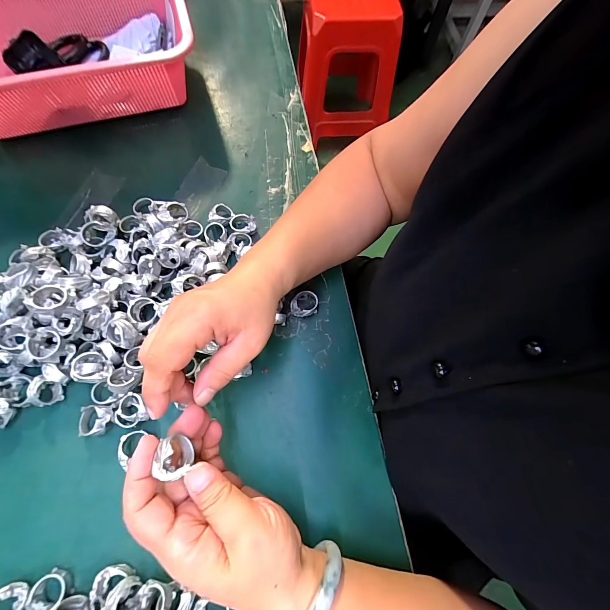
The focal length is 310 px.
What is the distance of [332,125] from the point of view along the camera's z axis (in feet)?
3.991

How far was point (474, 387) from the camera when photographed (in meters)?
0.172

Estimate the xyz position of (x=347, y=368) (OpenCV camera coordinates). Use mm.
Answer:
(41, 62, 301)

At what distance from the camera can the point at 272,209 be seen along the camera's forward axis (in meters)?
0.368

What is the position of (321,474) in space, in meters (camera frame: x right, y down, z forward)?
(0.014, 0.147, 0.269)

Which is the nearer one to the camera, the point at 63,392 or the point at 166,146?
the point at 63,392

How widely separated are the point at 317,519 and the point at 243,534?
0.103m

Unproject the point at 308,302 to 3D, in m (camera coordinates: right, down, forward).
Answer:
(0.004, -0.003, 0.326)

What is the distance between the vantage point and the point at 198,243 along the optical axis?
0.325 m

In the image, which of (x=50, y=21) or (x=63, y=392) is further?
(x=50, y=21)

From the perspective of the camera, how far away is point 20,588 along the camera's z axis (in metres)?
0.231

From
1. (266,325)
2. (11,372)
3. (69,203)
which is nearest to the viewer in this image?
(266,325)

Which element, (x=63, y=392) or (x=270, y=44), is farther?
(x=270, y=44)

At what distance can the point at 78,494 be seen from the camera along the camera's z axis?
10.19 inches

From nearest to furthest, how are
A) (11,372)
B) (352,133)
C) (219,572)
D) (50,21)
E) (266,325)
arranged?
(219,572) → (266,325) → (11,372) → (50,21) → (352,133)

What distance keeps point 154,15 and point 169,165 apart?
225mm

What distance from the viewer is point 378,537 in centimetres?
24.9

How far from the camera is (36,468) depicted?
26.5 centimetres

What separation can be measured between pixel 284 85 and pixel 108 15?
0.263 metres

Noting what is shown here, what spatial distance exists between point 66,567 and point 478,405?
1.078 ft

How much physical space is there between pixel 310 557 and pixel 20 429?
0.273 meters

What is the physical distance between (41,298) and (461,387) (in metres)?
0.350

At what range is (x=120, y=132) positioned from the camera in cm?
39.5
